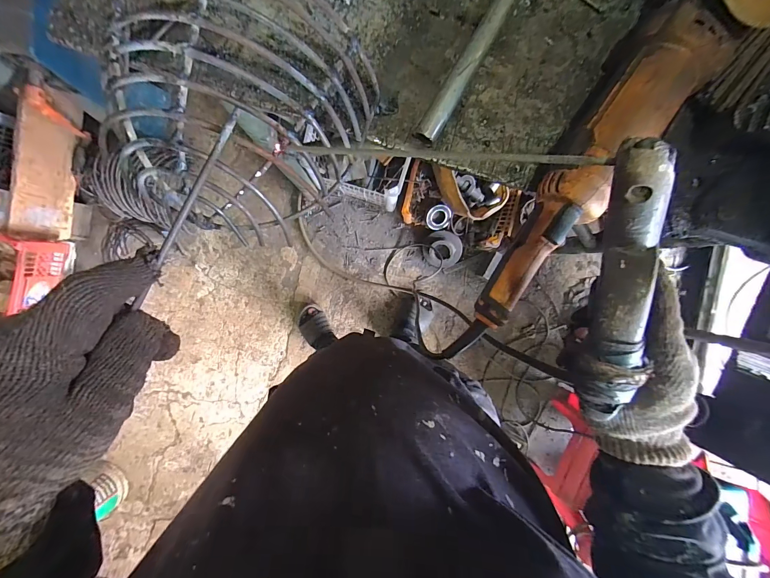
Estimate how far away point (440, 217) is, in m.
1.13
